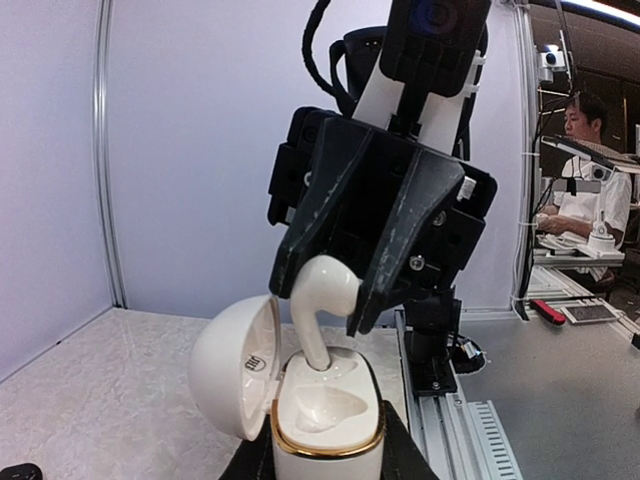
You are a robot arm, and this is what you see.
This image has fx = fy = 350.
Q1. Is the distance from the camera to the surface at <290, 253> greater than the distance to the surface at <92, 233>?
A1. nope

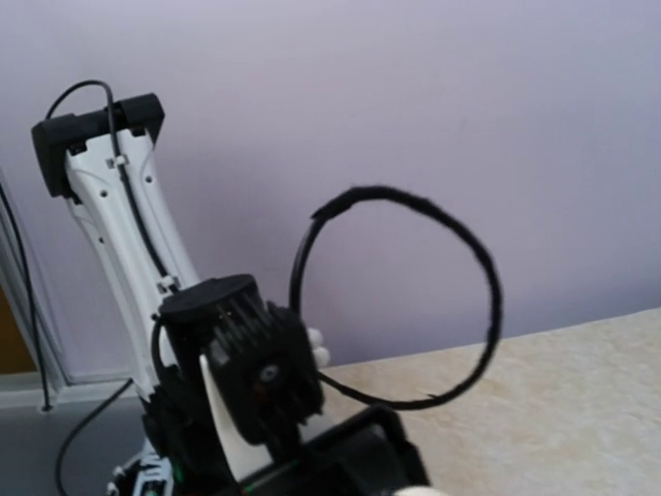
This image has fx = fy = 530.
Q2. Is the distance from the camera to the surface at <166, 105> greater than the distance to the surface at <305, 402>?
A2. yep

